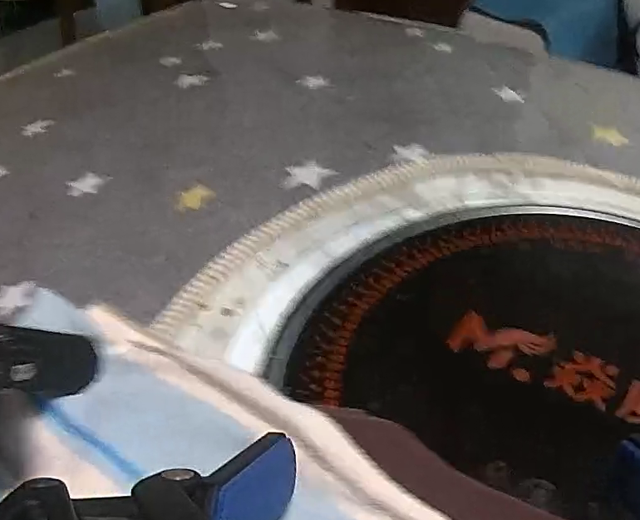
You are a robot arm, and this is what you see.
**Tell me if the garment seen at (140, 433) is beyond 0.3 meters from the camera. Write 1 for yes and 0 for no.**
0

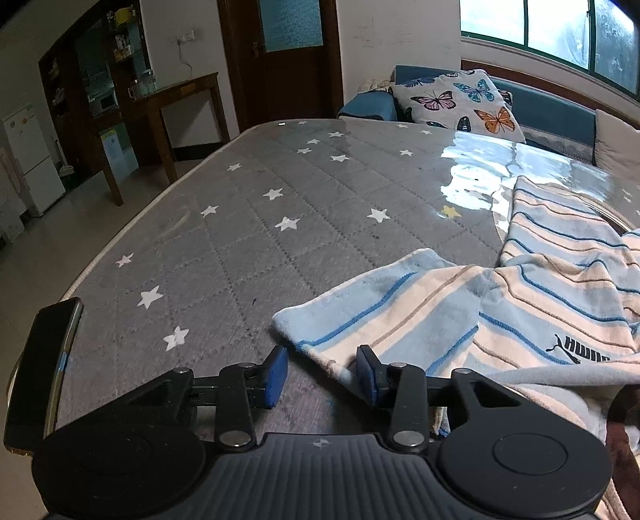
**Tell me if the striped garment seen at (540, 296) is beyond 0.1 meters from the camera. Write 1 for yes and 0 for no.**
1

